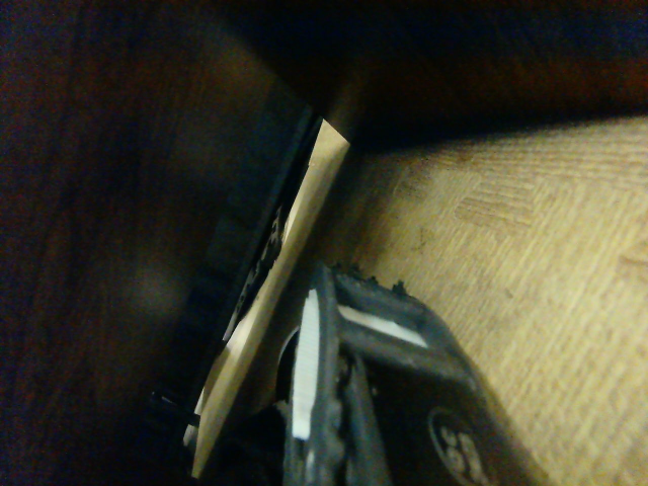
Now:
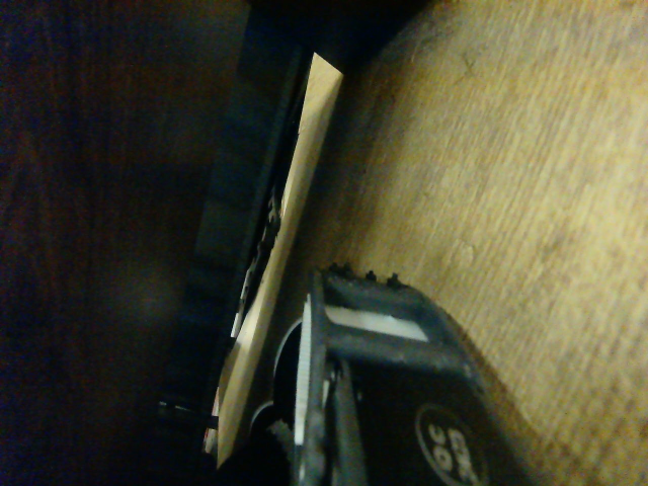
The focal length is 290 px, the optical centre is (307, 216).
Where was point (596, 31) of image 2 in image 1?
[488, 292]
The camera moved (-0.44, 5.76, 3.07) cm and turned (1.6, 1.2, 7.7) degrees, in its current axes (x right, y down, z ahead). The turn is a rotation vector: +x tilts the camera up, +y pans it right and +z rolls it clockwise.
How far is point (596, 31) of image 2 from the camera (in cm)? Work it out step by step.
In image 1: (488, 292)
Lens distortion: small
With the camera's turn undone = (488, 292) rotated by (-1.6, -1.2, -7.7) degrees = (490, 275)
Disparity in y = 275 − 31 = 244 px
Pixels from centre = 275 − 216 = 59 px
Depth = (focal length × move down − pixels from centre × move ahead) ÷ disparity = (290 × 5.76 − 59 × 3.07) ÷ 244 = (1670.4 − 181.13) ÷ 244 = 1489.27 ÷ 244 = 6.1 cm
